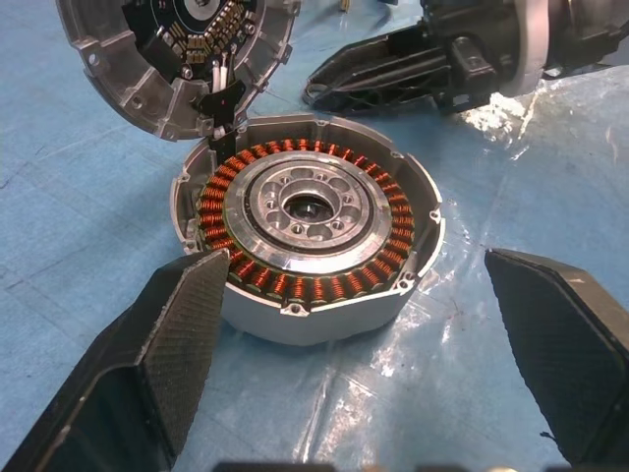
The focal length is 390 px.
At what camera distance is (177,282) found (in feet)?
0.24

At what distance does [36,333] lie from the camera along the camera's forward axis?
0.12 meters

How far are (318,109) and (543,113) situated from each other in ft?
0.46

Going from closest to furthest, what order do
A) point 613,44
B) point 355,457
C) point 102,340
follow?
point 102,340, point 355,457, point 613,44

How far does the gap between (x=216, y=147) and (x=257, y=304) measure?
0.07 meters

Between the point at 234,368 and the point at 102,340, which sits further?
the point at 234,368

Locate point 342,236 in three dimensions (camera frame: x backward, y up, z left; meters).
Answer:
(-0.124, 0.000, -0.008)

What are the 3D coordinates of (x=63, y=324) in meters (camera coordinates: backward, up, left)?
(-0.127, -0.029, 0.085)

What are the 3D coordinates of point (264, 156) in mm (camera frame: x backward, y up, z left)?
(-142, 30, 19)

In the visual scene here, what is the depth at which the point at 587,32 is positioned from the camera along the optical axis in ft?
0.59

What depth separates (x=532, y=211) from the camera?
0.18 meters

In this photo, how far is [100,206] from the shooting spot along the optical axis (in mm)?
159

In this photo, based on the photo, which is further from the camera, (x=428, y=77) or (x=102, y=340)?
(x=428, y=77)

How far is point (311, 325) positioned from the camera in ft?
0.35

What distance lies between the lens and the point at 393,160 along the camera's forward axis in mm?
151

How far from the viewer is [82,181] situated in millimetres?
167

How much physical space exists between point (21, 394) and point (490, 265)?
5.45 inches

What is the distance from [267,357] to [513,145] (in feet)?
0.58

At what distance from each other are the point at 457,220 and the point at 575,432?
4.46 inches

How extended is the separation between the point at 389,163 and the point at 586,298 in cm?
9.5

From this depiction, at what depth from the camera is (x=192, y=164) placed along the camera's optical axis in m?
0.13

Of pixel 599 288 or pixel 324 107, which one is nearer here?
pixel 599 288

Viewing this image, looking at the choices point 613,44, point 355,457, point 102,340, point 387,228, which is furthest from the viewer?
point 613,44
